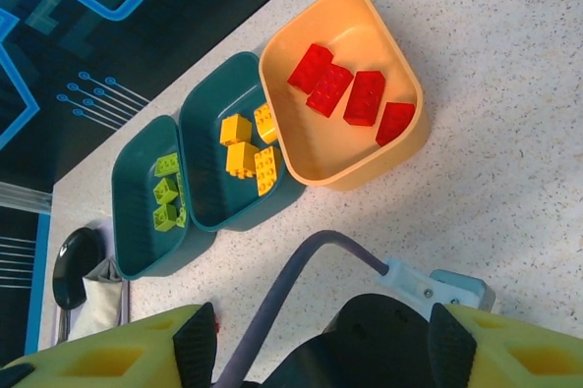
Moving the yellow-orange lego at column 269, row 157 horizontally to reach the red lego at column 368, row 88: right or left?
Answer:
right
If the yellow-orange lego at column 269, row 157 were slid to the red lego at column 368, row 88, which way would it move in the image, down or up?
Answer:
up
